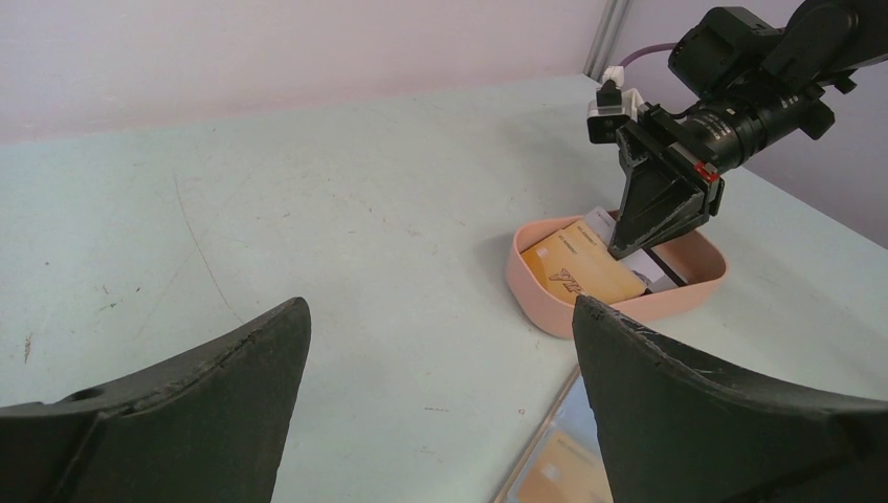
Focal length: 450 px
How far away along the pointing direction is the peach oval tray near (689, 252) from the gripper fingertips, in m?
0.184 meters.
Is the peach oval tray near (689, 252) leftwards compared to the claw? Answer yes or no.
No.
